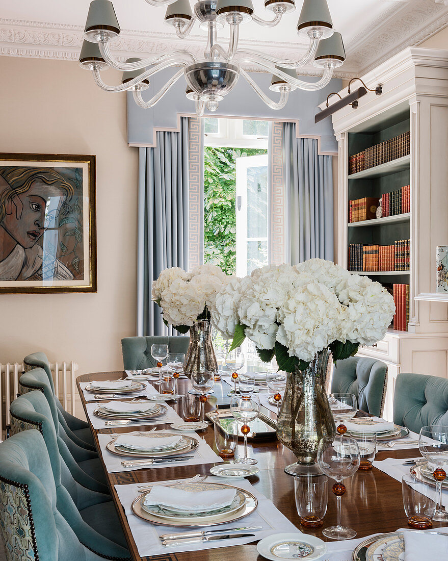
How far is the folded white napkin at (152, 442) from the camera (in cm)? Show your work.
Opposite edges: (115, 442), (178, 443)
True size ≈ 19.5 cm
Size in the image = √((178 - 115)² + (443 - 442)²) = 63 px
Focal length ≈ 550 px
Distance from the camera = focal length × true size / size in the image = 550 × 19.5 / 63 = 170.2 cm
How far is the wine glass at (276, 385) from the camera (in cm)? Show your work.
Opposite edges: (277, 371), (277, 416)
True size ≈ 20.4 cm
Size in the image = 416 - 371 = 45 px
Distance from the camera = focal length × true size / size in the image = 550 × 20.4 / 45 = 249.3 cm
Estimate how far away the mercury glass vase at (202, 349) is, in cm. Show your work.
Opposite edges: (206, 319), (214, 373)
True size ≈ 24.1 cm
Size in the image = √((214 - 206)² + (373 - 319)²) = 55 px
Distance from the camera = focal length × true size / size in the image = 550 × 24.1 / 55 = 241.0 cm
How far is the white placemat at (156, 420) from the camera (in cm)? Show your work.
Opposite edges: (88, 417), (180, 417)
True size ≈ 34.0 cm
Size in the image = 180 - 88 = 92 px
Distance from the camera = focal length × true size / size in the image = 550 × 34.0 / 92 = 203.3 cm
